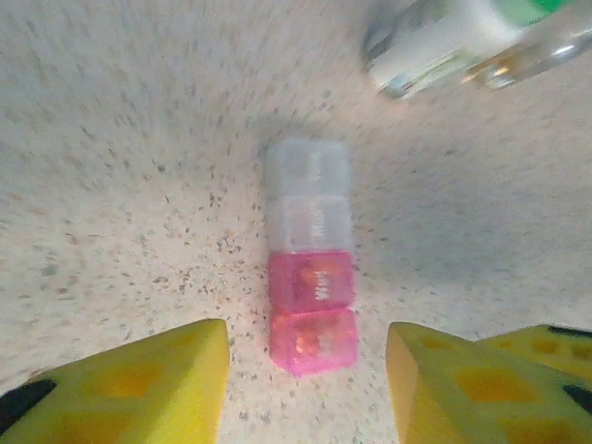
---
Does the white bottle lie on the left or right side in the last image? right
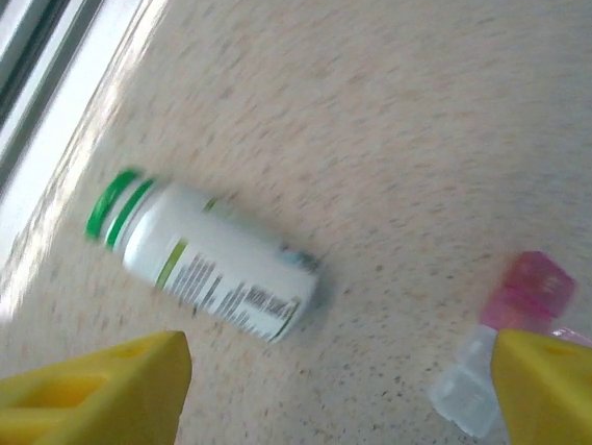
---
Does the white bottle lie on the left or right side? left
